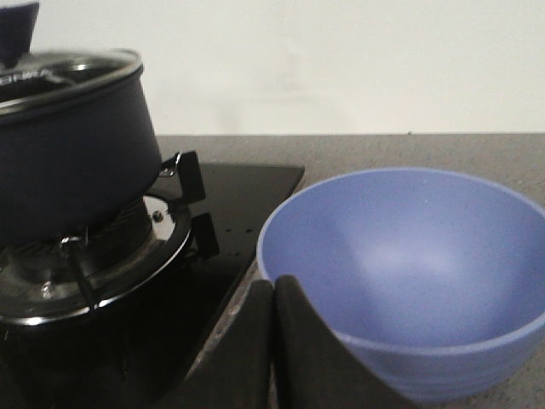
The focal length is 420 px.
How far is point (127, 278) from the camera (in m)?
0.313
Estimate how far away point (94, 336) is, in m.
0.275
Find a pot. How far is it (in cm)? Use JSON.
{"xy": [80, 153], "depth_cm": 26.1}
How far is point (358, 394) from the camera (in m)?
0.063
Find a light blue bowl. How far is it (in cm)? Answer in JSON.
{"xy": [419, 263], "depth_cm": 27.3}
